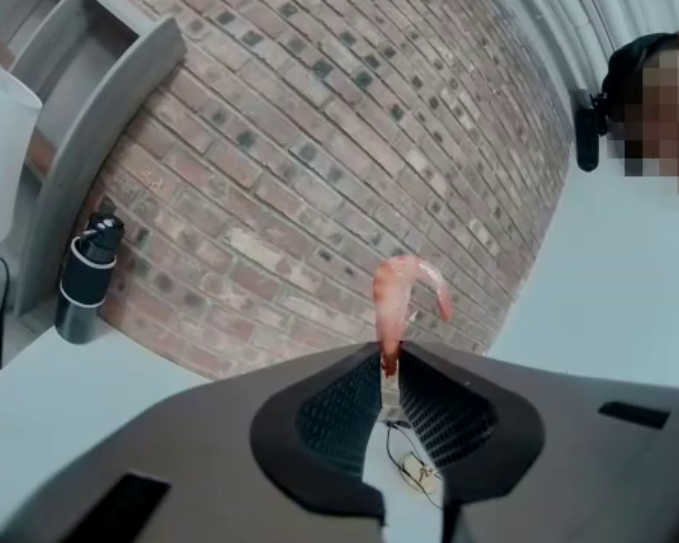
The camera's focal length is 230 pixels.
Between the point at x=370, y=285 and the point at x=340, y=180, which is at greater depth? Answer: The point at x=370, y=285, I'd say.
Between the point at x=257, y=88 and the point at x=426, y=134, which is at greater depth? Answer: The point at x=426, y=134, I'd say.
Between the point at x=462, y=171 and the point at x=310, y=115, which is at greater depth? Answer: The point at x=462, y=171, I'd say.
From the camera, how far is the point at x=276, y=216? Use centimeters. Answer: I'd say 48.1 cm.
How far is it from the point at x=276, y=216 over to the point at x=310, y=115? Use centimeters. Answer: About 23.3 cm, straight-line.
